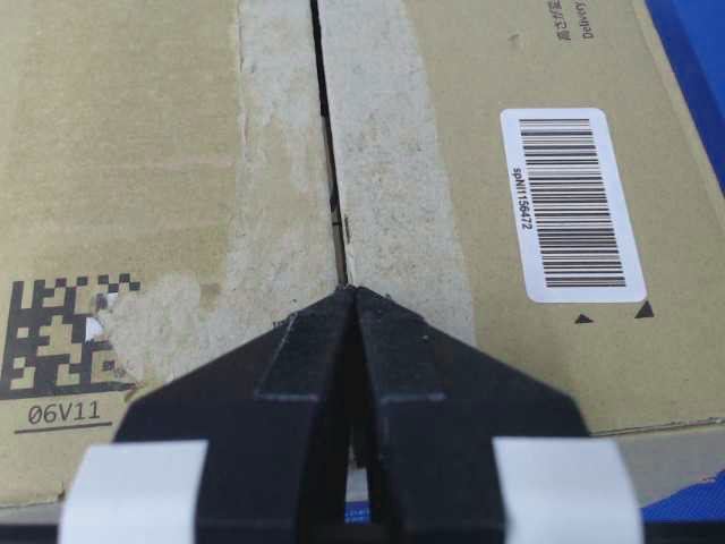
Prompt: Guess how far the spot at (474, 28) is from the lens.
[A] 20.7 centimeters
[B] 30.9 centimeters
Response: A

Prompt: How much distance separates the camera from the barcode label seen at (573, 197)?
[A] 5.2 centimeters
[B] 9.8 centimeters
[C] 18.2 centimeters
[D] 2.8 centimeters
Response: C

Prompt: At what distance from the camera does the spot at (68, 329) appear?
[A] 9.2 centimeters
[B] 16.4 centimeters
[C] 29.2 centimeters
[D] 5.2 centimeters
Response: B

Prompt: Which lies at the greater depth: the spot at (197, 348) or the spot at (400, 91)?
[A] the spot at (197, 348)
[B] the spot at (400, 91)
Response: B

